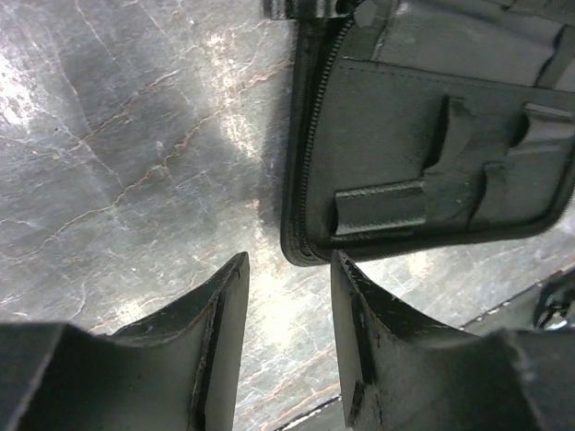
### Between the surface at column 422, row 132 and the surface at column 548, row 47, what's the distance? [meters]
0.087 meters

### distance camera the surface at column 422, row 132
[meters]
0.170 meters

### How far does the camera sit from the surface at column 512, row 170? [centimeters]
21.6 centimeters

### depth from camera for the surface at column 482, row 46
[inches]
6.2 inches

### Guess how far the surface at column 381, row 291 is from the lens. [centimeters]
10.2 centimeters

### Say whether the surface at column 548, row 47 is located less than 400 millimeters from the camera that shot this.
yes

